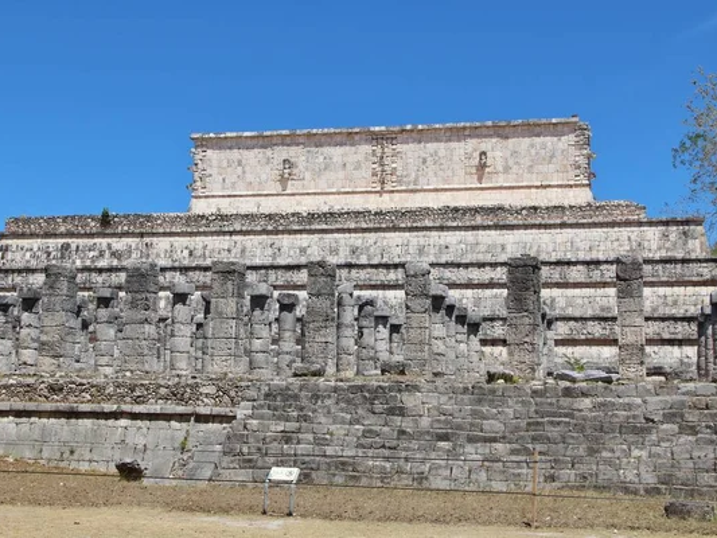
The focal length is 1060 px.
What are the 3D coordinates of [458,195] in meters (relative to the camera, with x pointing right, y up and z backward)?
(3.66, 2.70, -38.82)

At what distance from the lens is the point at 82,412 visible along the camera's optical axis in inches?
692

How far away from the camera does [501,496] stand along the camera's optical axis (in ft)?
44.1

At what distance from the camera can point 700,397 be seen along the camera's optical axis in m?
14.8

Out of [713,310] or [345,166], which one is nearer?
[713,310]

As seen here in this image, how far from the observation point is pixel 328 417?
15618 millimetres

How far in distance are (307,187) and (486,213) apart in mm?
8853

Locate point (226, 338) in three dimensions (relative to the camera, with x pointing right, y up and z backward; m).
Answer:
(-2.33, -1.23, -18.76)

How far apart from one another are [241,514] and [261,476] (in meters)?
2.34

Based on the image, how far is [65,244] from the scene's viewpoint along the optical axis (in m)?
37.3

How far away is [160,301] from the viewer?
112 feet

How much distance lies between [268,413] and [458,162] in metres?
24.5

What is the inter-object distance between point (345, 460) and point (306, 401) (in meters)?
1.53

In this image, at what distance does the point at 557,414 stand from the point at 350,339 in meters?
7.81

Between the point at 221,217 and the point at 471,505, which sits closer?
the point at 471,505

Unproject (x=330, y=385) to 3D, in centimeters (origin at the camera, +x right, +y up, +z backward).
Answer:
(-43, -178, -1617)

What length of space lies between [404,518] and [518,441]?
10.2ft

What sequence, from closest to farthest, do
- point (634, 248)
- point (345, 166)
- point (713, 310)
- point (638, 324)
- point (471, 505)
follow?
point (471, 505)
point (638, 324)
point (713, 310)
point (634, 248)
point (345, 166)

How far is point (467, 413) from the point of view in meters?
15.4

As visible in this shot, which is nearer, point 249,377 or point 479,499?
point 479,499

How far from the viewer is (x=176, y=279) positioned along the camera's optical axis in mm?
34379

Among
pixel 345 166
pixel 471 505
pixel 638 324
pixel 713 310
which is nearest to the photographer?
pixel 471 505

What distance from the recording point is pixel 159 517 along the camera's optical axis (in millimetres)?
12155
